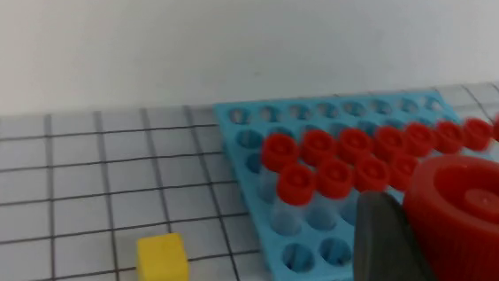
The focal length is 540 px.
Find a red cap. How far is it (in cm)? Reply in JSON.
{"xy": [296, 182], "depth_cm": 42.5}
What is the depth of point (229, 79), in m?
0.635
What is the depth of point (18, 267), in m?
0.447
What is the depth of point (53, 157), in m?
0.551
